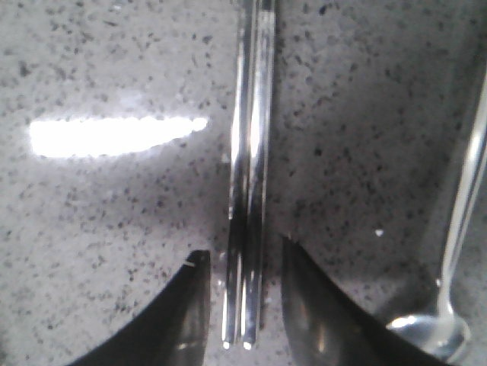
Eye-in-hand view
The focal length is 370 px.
Question: Say the move that gets the fingers lined up with the spoon seen at [437, 329]. Round it.
Answer: Jog 7 centimeters right and 3 centimeters down.

